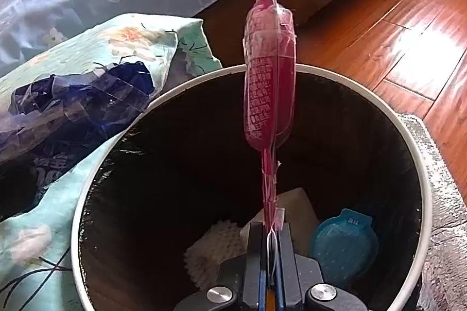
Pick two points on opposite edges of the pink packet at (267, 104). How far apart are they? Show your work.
True size ≈ 1.6 cm
Endpoints: (244, 104), (293, 104)
Apparent size = 293 − 244 = 49 px
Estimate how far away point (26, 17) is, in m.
0.447
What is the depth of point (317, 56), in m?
0.949
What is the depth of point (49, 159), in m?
0.116
